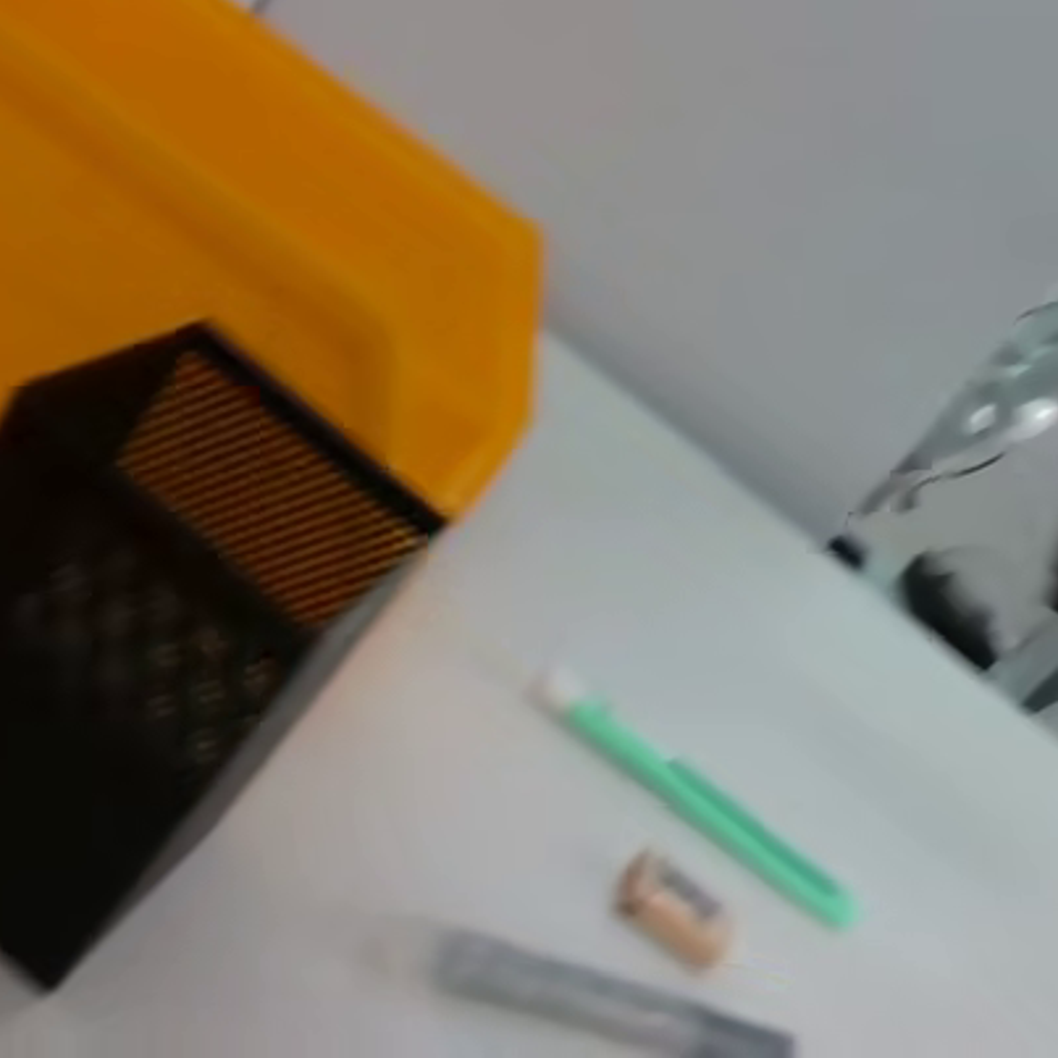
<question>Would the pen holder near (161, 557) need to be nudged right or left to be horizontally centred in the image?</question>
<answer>right</answer>
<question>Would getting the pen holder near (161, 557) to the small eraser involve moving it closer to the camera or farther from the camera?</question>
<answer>farther</answer>
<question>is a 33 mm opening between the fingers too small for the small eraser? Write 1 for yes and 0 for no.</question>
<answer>0</answer>
